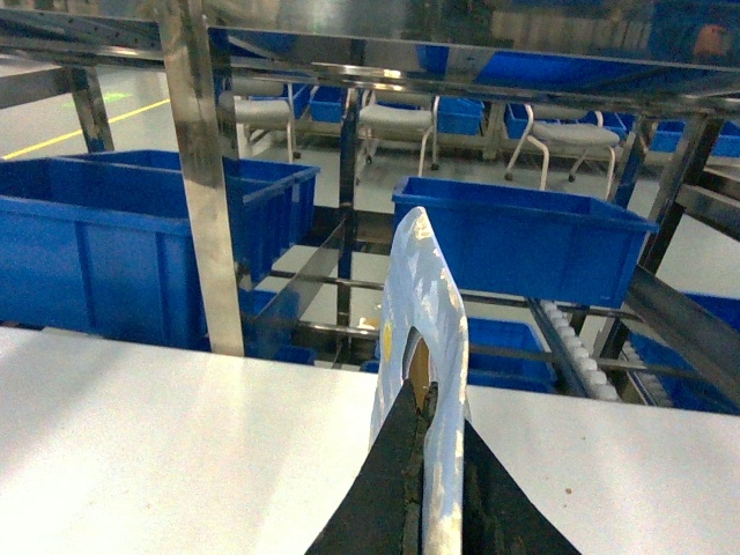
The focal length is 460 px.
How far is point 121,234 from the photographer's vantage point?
1.727ft

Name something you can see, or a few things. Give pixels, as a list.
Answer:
- pale glossy sheet (442, 318)

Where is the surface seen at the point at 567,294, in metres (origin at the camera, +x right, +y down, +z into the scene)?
(0.358, 0.014, 0.891)

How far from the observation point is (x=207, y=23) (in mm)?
332

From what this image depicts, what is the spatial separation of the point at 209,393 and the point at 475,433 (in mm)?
425

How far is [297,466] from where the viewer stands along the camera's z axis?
392 mm

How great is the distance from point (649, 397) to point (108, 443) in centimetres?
119.2

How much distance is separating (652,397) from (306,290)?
91.0cm

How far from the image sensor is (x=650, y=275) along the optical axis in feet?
2.98

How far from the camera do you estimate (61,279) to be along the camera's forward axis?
1.847ft

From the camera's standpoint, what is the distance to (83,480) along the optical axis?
14.51 inches

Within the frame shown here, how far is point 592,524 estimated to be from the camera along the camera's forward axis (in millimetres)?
358

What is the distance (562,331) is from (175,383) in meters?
0.59

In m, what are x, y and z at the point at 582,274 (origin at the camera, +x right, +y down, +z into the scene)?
(0.379, -0.023, 0.872)

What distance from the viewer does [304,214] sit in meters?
1.10

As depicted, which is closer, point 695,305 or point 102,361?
point 102,361

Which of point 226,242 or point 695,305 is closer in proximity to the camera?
point 226,242

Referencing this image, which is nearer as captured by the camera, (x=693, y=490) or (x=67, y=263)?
(x=693, y=490)
